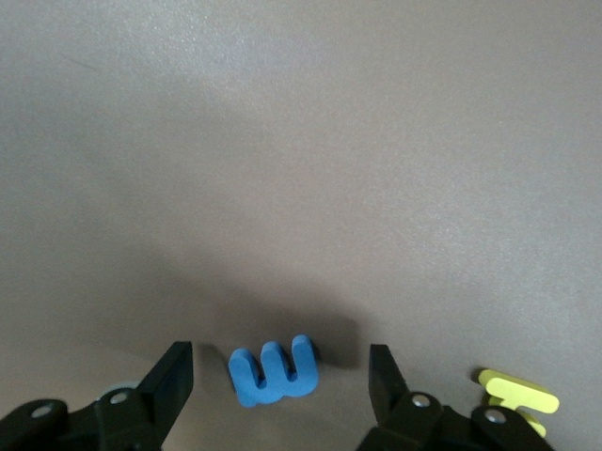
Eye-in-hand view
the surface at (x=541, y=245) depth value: 15.6 centimetres
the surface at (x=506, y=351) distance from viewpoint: 16.3 centimetres
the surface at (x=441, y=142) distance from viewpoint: 15.0 centimetres
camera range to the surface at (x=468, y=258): 15.7 centimetres
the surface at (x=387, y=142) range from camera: 15.0 centimetres
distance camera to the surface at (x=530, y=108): 14.8 centimetres
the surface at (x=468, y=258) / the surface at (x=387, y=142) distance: 6.1 centimetres
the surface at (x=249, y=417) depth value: 16.6 centimetres
